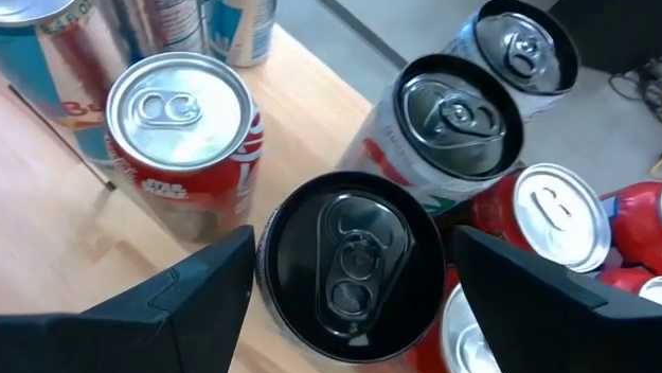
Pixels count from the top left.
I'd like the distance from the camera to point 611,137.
73.5 inches.
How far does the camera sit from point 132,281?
13.7 inches.
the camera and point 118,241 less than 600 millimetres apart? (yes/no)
Yes.
